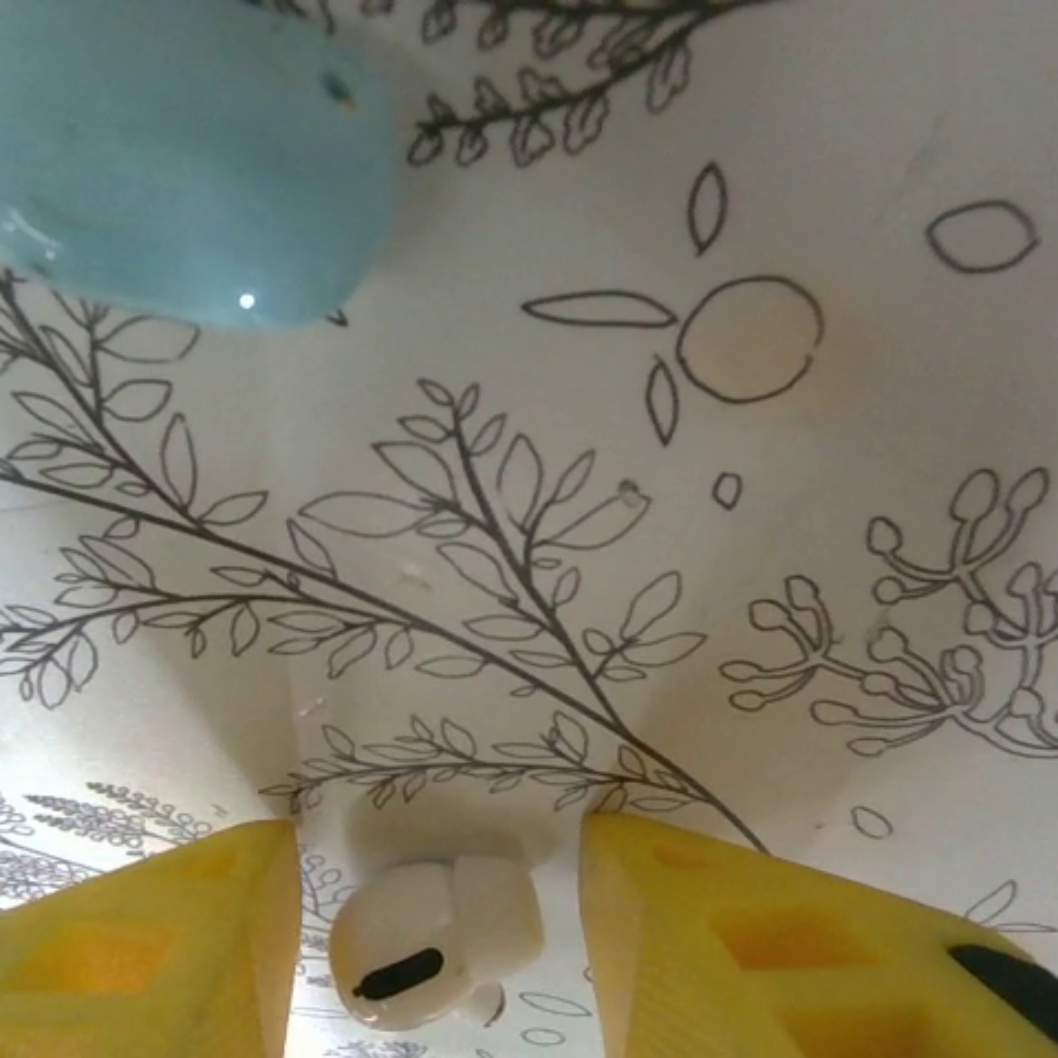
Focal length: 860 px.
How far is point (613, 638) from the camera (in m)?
0.072
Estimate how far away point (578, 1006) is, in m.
0.118
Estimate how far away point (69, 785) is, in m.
0.089
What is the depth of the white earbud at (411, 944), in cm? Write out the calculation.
Physical span: about 2.2 cm
Edges: (328, 951), (541, 934)
Apparent span = sqrt((541 - 328)^2 + (951 - 934)^2) = 214 px
Depth = focal length * physical span / apparent span = 860 * 2.2 / 214 = 8.8 cm
